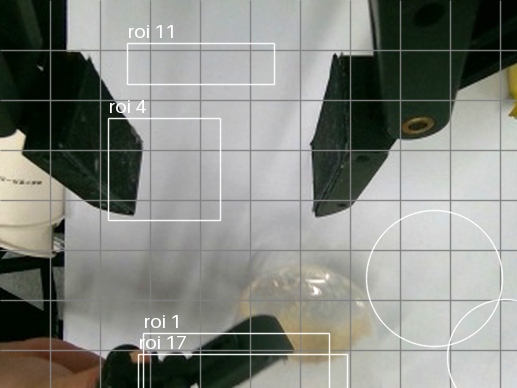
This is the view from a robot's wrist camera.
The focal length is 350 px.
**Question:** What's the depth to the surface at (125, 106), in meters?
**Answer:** 0.204m

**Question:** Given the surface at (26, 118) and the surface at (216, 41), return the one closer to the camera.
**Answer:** The surface at (26, 118)

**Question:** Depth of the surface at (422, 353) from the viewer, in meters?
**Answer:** 0.232m

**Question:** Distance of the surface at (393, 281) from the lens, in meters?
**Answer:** 0.212m

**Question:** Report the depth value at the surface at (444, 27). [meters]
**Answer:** 0.047m

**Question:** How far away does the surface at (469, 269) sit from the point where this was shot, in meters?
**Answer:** 0.194m

